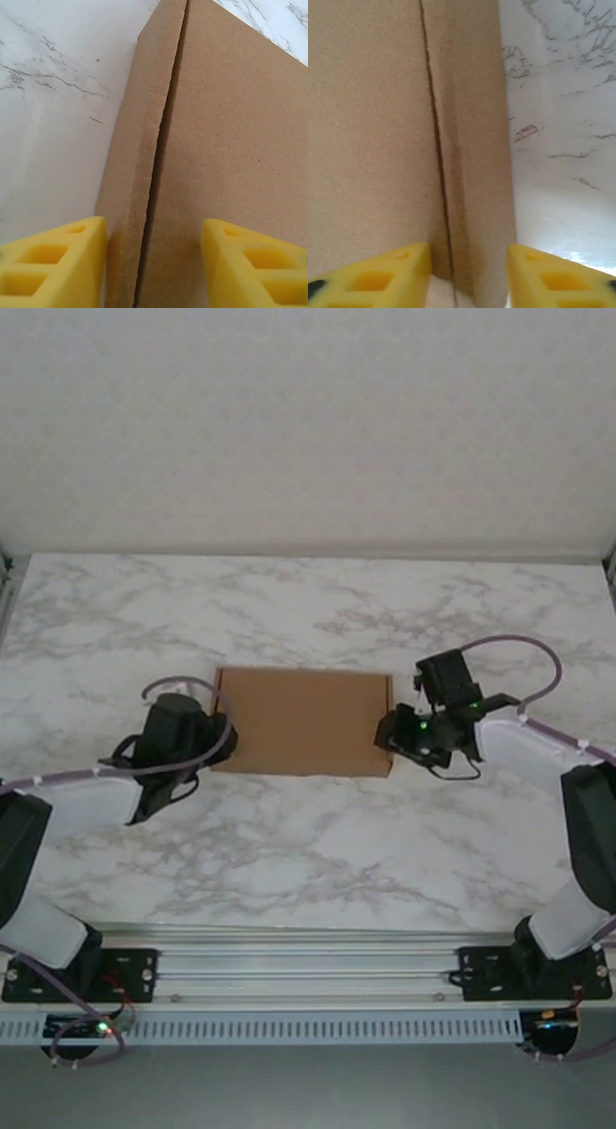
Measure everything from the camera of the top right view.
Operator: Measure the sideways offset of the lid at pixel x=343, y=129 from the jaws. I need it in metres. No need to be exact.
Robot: 0.05m to the left
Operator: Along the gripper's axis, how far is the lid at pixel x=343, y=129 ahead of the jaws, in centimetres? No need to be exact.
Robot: 3cm
